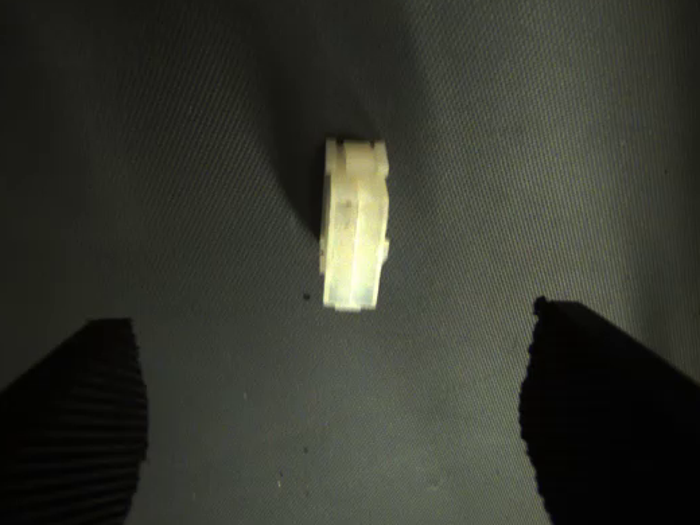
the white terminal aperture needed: 1.2 centimetres
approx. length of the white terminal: 3.3 centimetres
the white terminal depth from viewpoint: 15.3 centimetres
